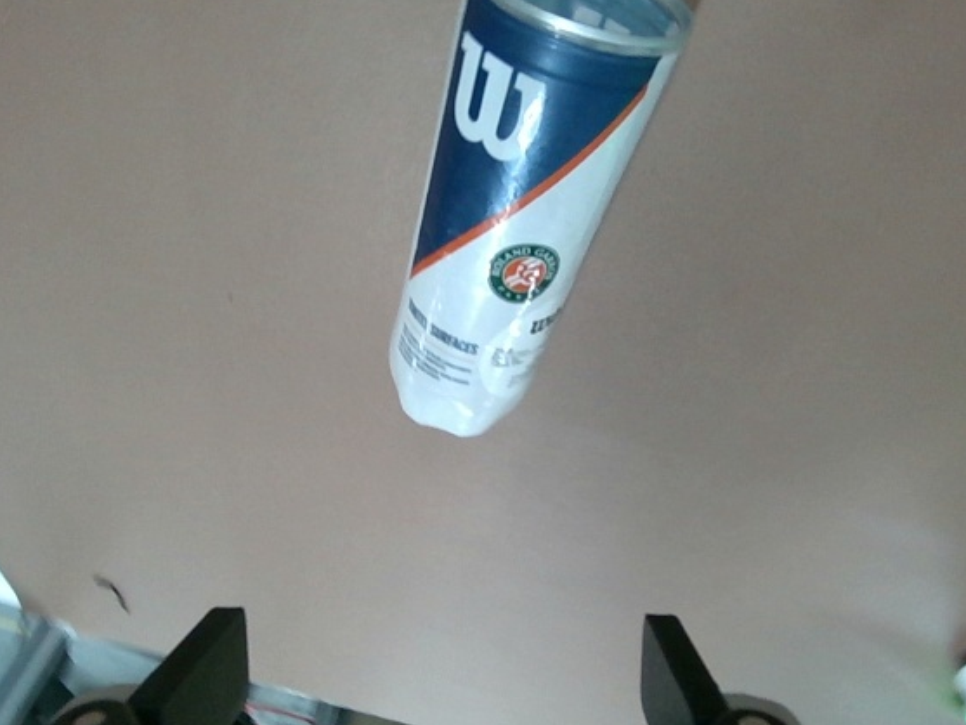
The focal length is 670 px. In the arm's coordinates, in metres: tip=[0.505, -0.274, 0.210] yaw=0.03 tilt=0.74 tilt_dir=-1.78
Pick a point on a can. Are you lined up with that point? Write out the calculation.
Can: pixel (564, 58)
Where the gripper would land if lowered straight down: (538, 288)
Error right in the picture ≈ 0.006 m
Error up in the picture ≈ 0.090 m
Picture right, in the arm's axes = (cos(yaw), sin(yaw)) = (cos(0.03), sin(0.03)) = (1.000, 0.030)
Picture up, in the arm's axes = (-sin(yaw), cos(yaw)) = (-0.030, 1.000)
Move = error right × picture right + error up × picture up = 0.006 × (1.000, 0.030) + 0.090 × (-0.030, 1.000) = (0.003, 0.090) m
Goal = tip + move = (0.505, -0.274) + (0.003, 0.090) = (0.508, -0.184) m
Length of the move = √(0.003² + 0.090²) = 0.090 m
Lined up (within 0.02 m)? 0.090 ≥ 0.02, so no
